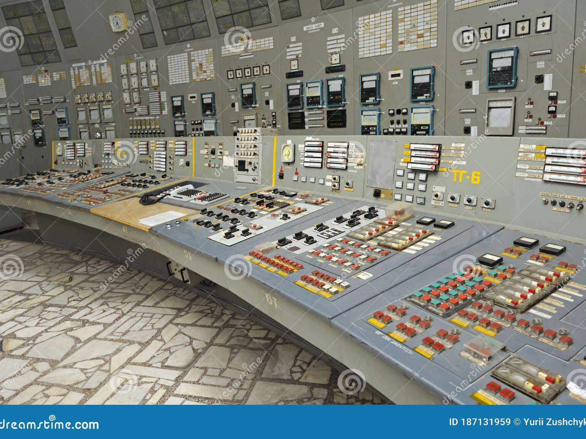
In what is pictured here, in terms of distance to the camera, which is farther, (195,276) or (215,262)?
(195,276)

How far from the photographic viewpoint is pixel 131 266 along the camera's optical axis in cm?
466

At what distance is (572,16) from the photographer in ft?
10.9

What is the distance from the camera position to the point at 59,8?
264 inches

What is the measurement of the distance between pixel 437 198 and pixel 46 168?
763cm

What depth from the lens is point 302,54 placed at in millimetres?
4992

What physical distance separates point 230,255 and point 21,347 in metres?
2.14

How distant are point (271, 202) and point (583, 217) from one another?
187cm

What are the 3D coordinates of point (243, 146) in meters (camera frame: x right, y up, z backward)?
(-0.45, 0.66, -3.68)

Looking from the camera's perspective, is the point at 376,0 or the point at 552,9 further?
the point at 376,0

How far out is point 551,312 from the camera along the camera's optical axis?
1.39 m

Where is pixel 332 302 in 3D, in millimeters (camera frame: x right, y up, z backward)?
(155, -327, -1609)

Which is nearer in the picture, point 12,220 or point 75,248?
point 75,248

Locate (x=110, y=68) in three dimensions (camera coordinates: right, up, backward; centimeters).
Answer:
(-304, 250, -680)

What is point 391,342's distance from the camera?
1.32m

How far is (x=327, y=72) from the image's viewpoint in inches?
191

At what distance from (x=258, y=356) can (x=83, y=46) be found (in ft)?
21.0

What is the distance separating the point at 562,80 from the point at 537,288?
2870 mm

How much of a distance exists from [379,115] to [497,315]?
356 cm

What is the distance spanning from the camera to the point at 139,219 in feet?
10.1

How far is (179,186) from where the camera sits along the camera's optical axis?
386 cm

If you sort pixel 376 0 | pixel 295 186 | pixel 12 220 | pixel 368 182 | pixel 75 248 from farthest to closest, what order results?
1. pixel 12 220
2. pixel 75 248
3. pixel 376 0
4. pixel 295 186
5. pixel 368 182

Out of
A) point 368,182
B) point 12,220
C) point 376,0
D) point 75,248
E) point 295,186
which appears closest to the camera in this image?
point 368,182
